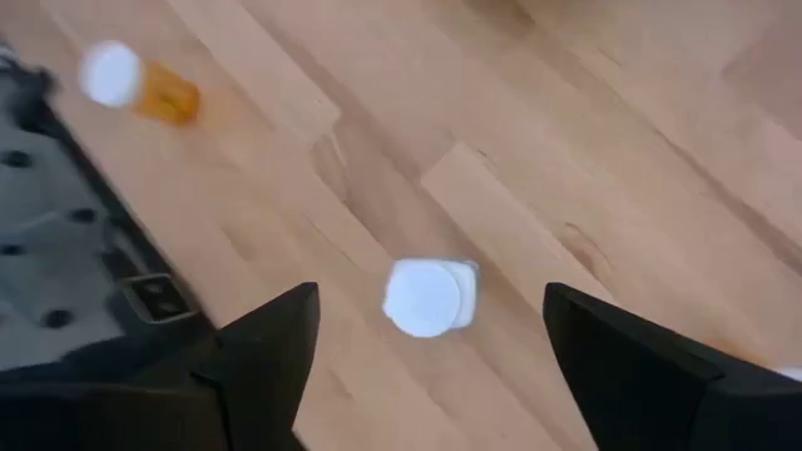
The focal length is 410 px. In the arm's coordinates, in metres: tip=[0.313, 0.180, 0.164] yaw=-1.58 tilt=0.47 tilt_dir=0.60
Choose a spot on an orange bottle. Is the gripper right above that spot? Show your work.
Orange bottle: at (135, 83)
Spot straight below the gripper: (485, 261)
Gap right in the picture: about -0.235 m
Gap up in the picture: about 0.123 m
Picture right, in the arm's axes = (cos(yaw), sin(yaw)) = (cos(-1.58), sin(-1.58)) = (-0.009, -1.000)
Picture up, in the arm's axes = (-sin(yaw), cos(yaw)) = (1.000, -0.009)
Move = gap right * picture right + gap up * picture up = -0.235 * (-0.009, -1.000) + 0.123 * (1.000, -0.009) = (0.125, 0.234) m
Goal = tip + move = (0.313, 0.180) + (0.125, 0.234) = (0.438, 0.414) m
Distance to move = sqrt(0.125^2 + 0.234^2) = 0.265 m
Lined up (within 0.02 m)? 0.265 >= 0.02, so no
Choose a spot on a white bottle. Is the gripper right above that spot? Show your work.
White bottle: at (429, 297)
Spot straight below the gripper: (485, 261)
Gap right in the picture: about -0.022 m
Gap up in the picture: about -0.014 m
Picture right, in the arm's axes = (cos(yaw), sin(yaw)) = (cos(-1.58), sin(-1.58)) = (-0.009, -1.000)
Picture up, in the arm's axes = (-sin(yaw), cos(yaw)) = (1.000, -0.009)
Move = gap right * picture right + gap up * picture up = -0.022 * (-0.009, -1.000) + (-0.014) * (1.000, -0.009) = (-0.014, 0.022) m
Goal = tip + move = (0.313, 0.180) + (-0.014, 0.022) = (0.299, 0.202) m
Distance to move = sqrt((-0.014)^2 + 0.022^2) = 0.026 m
Lined up (within 0.02 m)? 0.026 >= 0.02, so no
